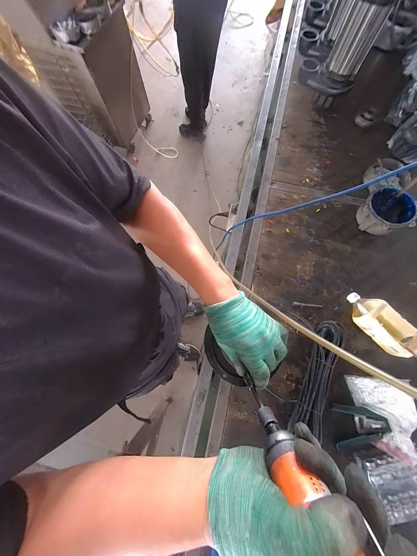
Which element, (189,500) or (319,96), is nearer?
(189,500)

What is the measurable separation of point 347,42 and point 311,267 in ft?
2.72

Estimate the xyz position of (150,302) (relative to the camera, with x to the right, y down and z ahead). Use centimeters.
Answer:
(-9.8, 4.2, 32.5)

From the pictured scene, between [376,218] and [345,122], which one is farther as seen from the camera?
[345,122]

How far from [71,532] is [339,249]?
2.792ft

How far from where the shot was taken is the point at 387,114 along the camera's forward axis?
0.80m

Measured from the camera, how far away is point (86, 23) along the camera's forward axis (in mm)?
1160

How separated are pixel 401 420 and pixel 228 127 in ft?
8.01

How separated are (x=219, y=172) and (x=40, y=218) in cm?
194.8

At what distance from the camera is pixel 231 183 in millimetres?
1726

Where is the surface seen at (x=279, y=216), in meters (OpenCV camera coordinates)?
(0.264, -0.225, 0.705)

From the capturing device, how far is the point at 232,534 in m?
0.14

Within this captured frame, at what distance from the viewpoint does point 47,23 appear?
3.651 ft

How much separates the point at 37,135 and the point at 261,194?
70.4 cm

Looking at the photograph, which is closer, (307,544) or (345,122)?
(307,544)

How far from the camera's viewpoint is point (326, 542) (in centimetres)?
10.7

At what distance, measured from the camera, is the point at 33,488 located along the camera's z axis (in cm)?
22.0

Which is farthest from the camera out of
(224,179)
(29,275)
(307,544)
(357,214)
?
(224,179)

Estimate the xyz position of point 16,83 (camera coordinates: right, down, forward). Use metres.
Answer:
(-0.171, -0.173, 0.175)

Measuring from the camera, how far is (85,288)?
204 millimetres

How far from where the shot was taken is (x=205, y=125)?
1832 millimetres

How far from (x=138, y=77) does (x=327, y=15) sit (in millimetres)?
1456

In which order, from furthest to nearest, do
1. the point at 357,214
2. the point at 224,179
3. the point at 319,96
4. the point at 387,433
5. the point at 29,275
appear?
the point at 224,179 > the point at 319,96 > the point at 357,214 > the point at 387,433 > the point at 29,275
